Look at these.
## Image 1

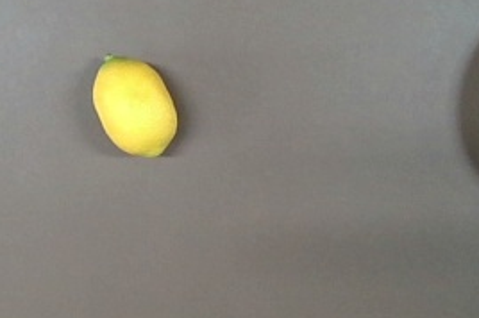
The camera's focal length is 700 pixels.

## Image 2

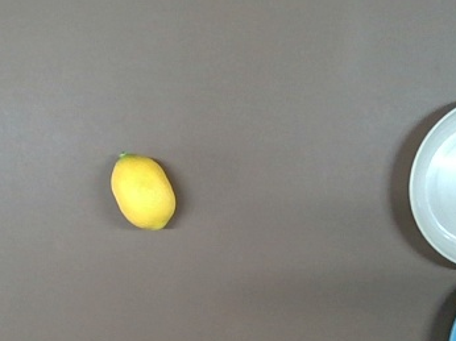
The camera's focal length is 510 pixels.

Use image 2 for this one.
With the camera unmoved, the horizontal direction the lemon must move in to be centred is right.
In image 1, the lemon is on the left.
